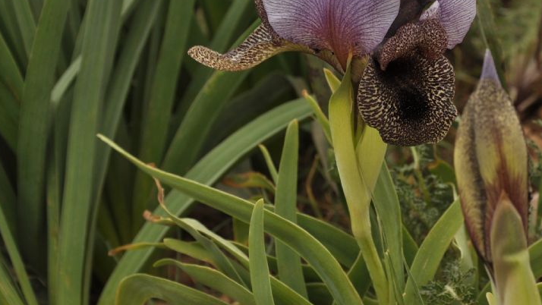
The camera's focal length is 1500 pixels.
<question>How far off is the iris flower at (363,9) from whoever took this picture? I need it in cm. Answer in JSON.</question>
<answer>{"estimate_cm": 49.1}</answer>
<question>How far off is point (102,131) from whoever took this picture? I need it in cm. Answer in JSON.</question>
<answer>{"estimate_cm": 65.4}</answer>
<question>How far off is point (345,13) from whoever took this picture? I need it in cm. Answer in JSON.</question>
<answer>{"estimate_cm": 49.2}</answer>
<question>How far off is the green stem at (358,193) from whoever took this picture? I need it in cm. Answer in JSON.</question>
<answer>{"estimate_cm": 50.6}</answer>
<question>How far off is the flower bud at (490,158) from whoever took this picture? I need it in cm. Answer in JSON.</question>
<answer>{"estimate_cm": 47.2}</answer>
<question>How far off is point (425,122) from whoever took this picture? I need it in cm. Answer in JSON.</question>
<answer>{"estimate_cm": 49.4}</answer>
